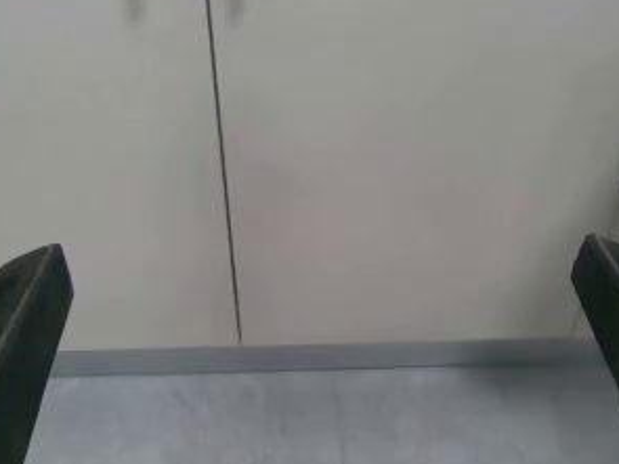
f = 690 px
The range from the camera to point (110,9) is 61.9 centimeters.
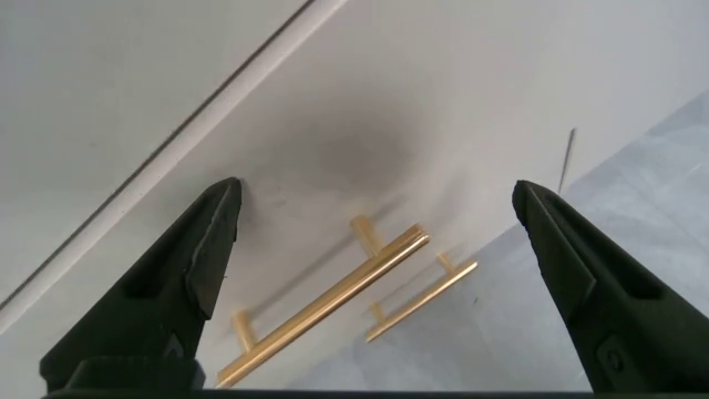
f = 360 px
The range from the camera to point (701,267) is 44.5 centimeters.
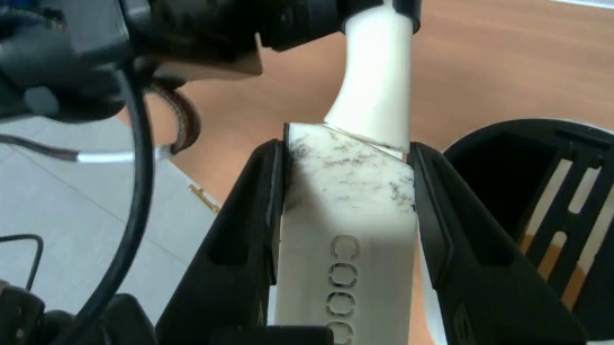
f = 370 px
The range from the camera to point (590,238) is 19.0 centimeters.
